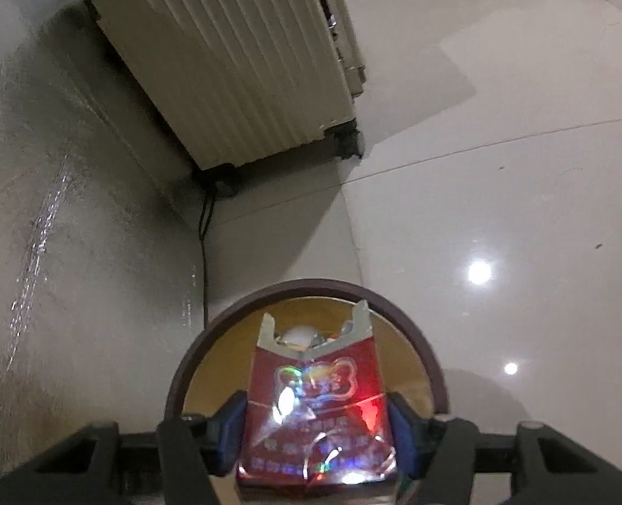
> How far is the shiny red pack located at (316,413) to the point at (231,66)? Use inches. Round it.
26 inches
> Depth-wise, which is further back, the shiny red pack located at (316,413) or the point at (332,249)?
the point at (332,249)
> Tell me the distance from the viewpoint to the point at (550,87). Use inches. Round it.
31 inches
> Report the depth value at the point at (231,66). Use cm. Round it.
65 centimeters
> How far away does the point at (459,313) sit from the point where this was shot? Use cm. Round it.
57 centimeters
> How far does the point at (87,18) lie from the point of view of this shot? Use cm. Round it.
53 centimeters
